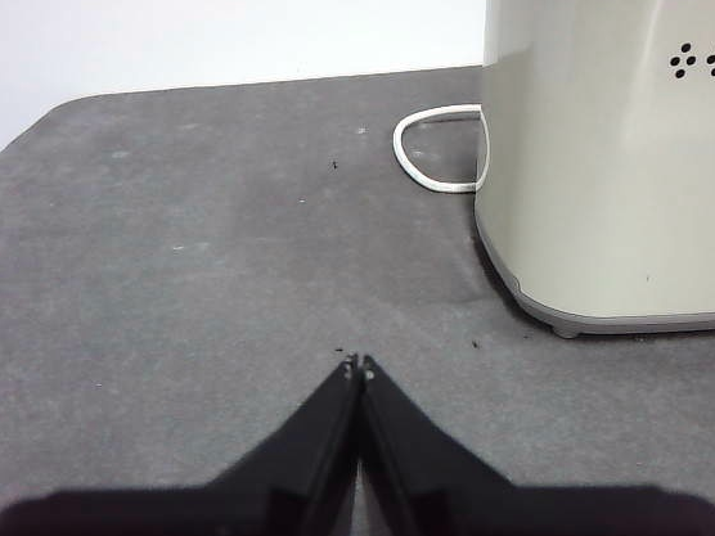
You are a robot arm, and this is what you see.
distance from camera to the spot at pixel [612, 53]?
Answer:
Approximately 22.2 cm.
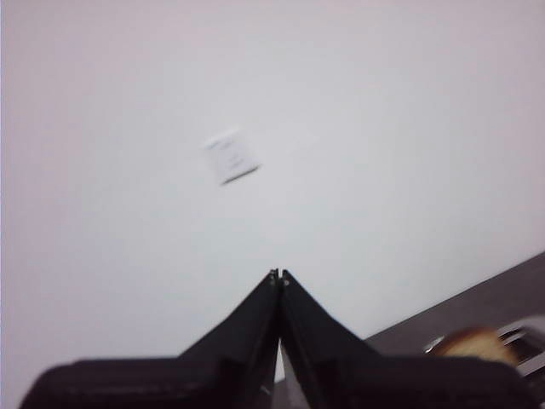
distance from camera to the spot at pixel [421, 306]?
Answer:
Approximately 89.8 cm.
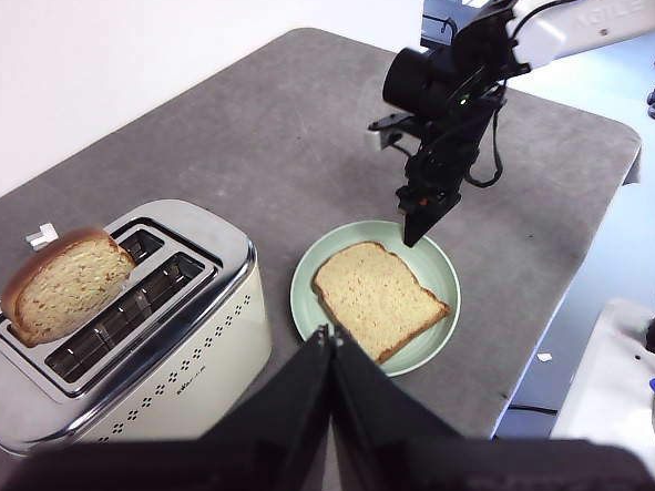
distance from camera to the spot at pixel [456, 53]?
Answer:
Approximately 48.4 cm.
